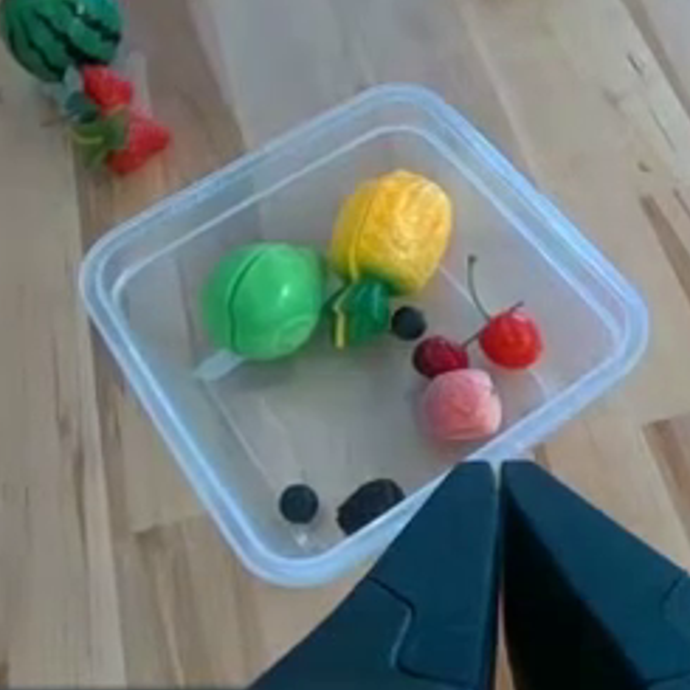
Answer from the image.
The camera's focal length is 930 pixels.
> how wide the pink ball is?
0.031m.
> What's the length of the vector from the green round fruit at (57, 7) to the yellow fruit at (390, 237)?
0.213m.
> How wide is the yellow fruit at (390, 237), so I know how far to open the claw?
0.048m.
